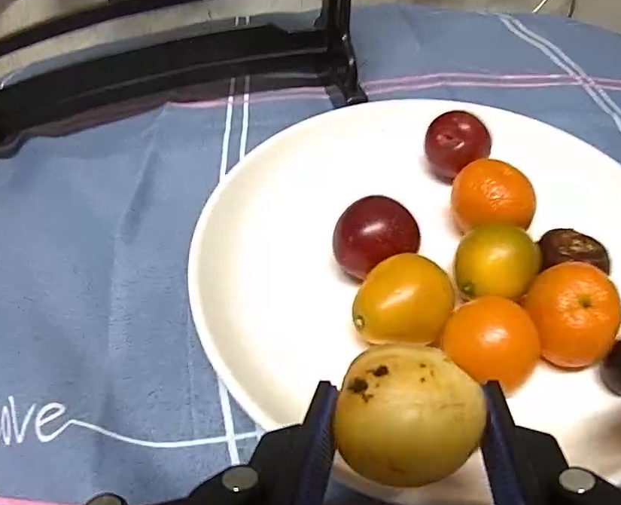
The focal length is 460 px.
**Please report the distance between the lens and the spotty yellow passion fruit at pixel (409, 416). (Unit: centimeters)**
I'd say 9.0 cm.

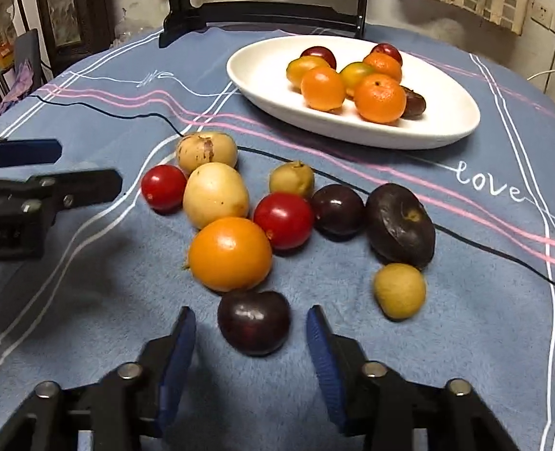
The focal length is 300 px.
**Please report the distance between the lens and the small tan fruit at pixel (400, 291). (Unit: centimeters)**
I'd say 12.4 cm.

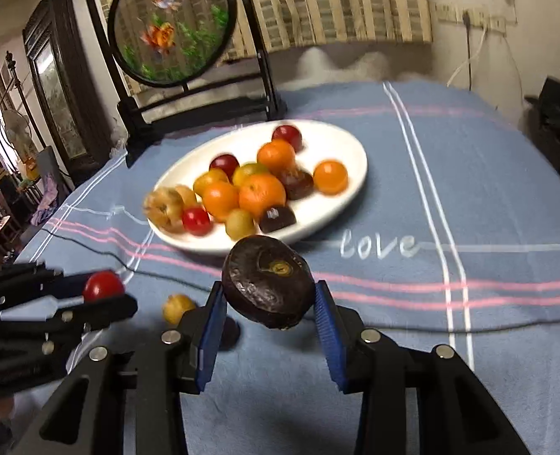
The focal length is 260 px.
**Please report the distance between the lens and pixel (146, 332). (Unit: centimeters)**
I'd say 18.6 cm.

